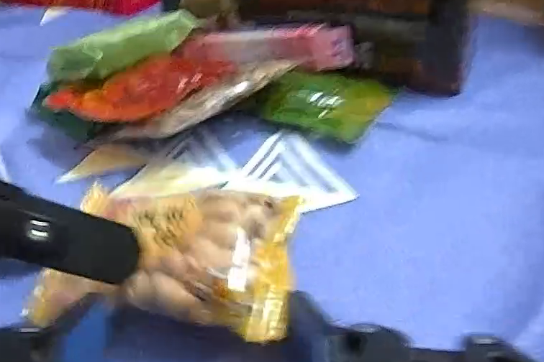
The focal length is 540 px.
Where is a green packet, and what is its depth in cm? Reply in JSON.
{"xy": [100, 54], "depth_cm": 28.4}
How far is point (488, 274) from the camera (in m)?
0.16
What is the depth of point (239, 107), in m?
0.29
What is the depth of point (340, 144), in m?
0.24
